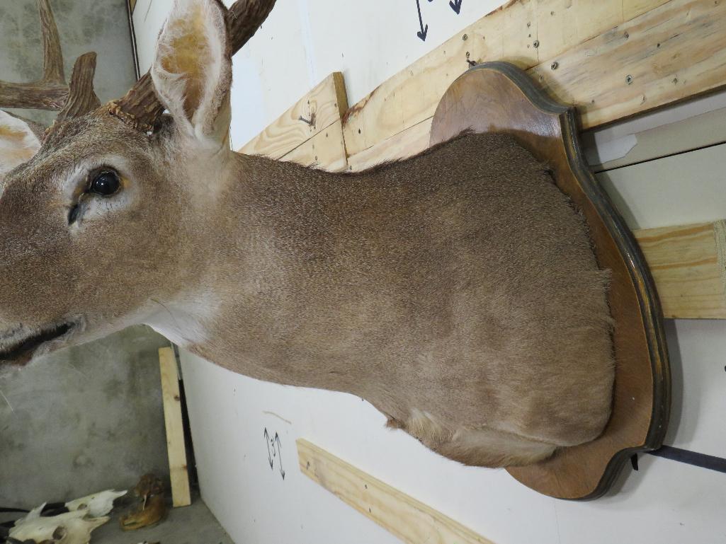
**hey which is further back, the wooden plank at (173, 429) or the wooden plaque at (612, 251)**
wooden plank

